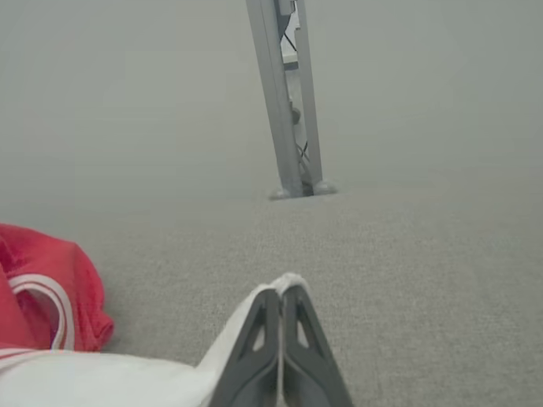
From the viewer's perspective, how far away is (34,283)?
0.182 metres

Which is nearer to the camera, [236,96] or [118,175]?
[236,96]

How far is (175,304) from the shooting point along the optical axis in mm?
245

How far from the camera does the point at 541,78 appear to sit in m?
0.546

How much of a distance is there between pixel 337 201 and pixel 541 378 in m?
0.215

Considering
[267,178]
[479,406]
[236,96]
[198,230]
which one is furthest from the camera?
[267,178]

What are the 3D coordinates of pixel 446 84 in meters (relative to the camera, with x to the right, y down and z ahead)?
(0.243, -0.164, 0.566)

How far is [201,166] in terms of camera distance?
0.661 m

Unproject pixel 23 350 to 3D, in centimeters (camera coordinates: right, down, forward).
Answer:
(-8.8, 5.1, 13.0)

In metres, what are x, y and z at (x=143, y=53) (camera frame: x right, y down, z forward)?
(-0.183, -0.210, 0.592)

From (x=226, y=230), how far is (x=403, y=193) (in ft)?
0.506

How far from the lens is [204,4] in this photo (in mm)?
559

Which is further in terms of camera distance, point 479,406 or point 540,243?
point 540,243

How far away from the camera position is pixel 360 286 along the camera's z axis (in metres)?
0.232

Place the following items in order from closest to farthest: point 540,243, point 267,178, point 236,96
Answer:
point 540,243
point 236,96
point 267,178

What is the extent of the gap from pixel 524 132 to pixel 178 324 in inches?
22.89

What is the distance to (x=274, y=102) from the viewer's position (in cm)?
61.0

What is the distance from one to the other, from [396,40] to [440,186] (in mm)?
292

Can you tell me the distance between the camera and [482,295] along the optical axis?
0.209 meters

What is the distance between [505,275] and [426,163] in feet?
1.398

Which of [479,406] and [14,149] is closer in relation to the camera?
[479,406]

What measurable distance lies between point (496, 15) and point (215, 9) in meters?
0.362

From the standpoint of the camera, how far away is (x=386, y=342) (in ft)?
0.623
